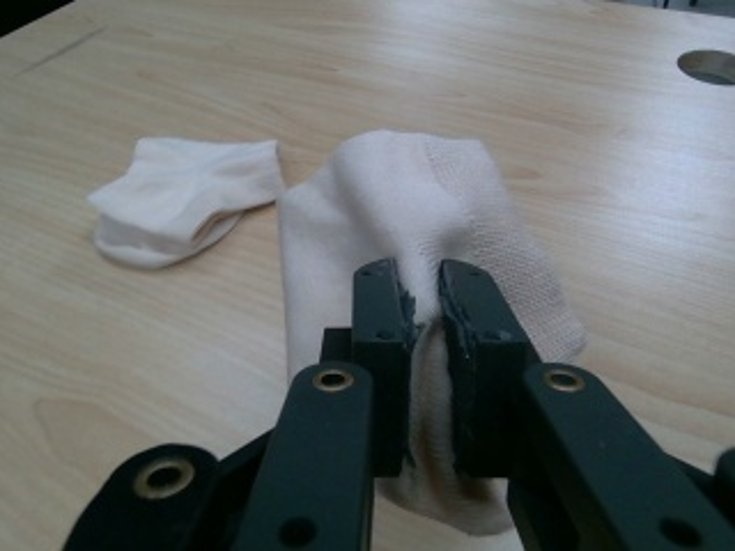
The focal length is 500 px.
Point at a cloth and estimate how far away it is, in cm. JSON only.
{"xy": [173, 205], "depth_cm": 24.9}
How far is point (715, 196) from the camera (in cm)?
26.2
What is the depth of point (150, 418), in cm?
19.8
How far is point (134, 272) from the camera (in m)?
0.249
